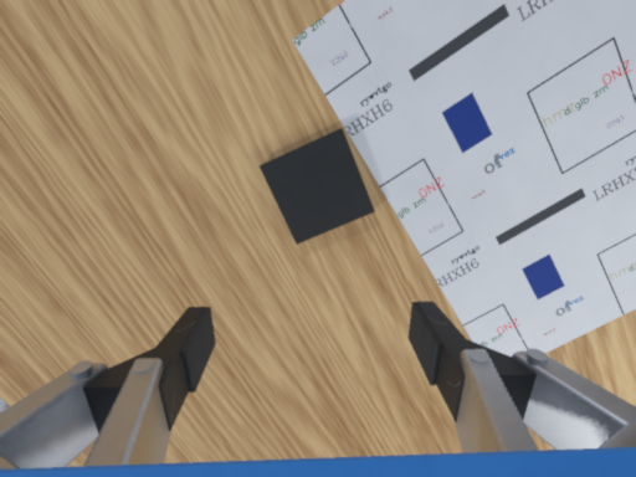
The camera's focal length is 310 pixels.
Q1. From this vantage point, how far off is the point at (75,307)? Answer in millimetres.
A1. Depth: 245 mm.

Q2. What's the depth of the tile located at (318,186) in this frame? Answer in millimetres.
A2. Roughly 211 mm from the viewpoint.

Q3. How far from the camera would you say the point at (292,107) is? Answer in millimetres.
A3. Roughly 203 mm.

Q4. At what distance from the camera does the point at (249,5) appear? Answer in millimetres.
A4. 187 mm from the camera.

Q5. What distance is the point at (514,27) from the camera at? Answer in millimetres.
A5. 189 mm from the camera.

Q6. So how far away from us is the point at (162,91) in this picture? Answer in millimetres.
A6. 201 mm, roughly.

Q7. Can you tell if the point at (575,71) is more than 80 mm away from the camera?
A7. Yes

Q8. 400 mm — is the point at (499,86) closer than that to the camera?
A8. Yes

